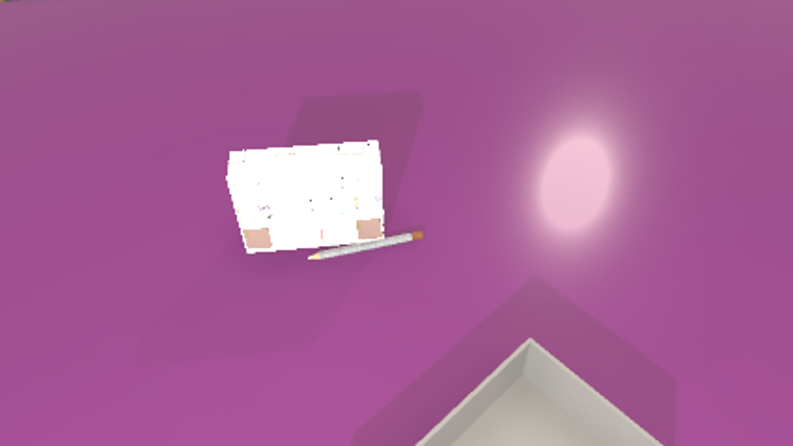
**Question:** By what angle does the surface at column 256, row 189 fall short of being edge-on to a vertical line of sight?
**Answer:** 0 degrees

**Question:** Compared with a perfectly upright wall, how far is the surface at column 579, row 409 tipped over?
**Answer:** 1 degree

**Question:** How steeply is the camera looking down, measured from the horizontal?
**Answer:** 48 degrees

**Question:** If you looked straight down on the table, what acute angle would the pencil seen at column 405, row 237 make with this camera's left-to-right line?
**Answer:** 14 degrees

